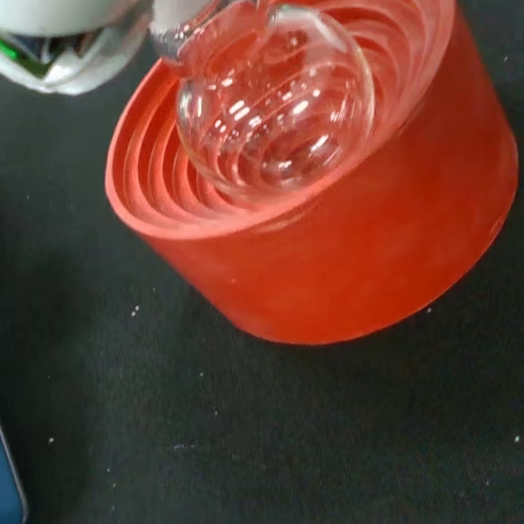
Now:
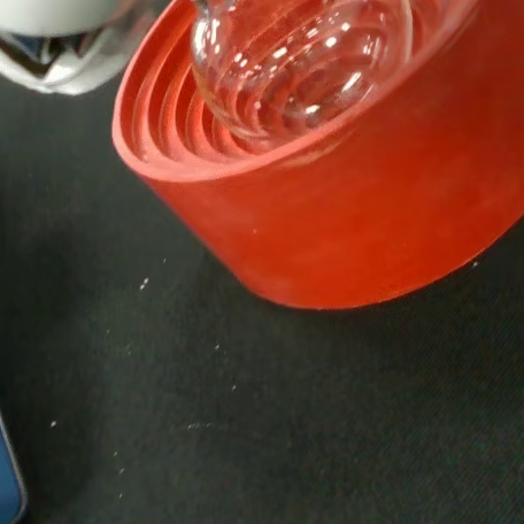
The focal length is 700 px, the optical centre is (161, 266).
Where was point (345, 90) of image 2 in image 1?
[316, 148]
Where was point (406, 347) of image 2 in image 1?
[367, 383]
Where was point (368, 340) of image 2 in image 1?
[334, 375]
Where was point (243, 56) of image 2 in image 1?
[222, 123]
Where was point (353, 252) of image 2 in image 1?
[321, 298]
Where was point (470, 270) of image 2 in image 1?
[424, 315]
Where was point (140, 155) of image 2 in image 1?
[130, 207]
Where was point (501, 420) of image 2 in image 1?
[445, 452]
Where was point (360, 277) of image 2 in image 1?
[328, 319]
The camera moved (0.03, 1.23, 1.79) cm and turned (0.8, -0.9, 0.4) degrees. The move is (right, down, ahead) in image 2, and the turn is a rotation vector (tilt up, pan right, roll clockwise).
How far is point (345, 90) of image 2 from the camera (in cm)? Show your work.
Same point in image 1: (316, 148)
Lens distortion: small
Without the rotation = (316, 148) rotated by (-0.8, 0.9, -0.4) degrees = (326, 157)
Disparity in y = 157 - 90 = 67 px
Pixels from centre = 157 - 266 = -109 px
Depth = (focal length * move down - pixels from centre * move ahead) / disparity = (700 * 1.23 - (-109) * 1.79) / 67 = (861 - (-195.11)) / 67 = 1056.11 / 67 = 15.8 cm
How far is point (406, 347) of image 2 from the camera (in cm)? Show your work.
Same point in image 1: (367, 383)
Lens distortion: small
Without the rotation = (367, 383) rotated by (-0.8, 0.9, -0.4) degrees = (380, 392)
Disparity in y = 392 - 347 = 45 px
Pixels from centre = 392 - 266 = 126 px
Depth = (focal length * move down - pixels from centre * move ahead) / disparity = (700 * 1.23 - 126 * 1.79) / 45 = (861 - 225.54) / 45 = 635.46 / 45 = 14.1 cm
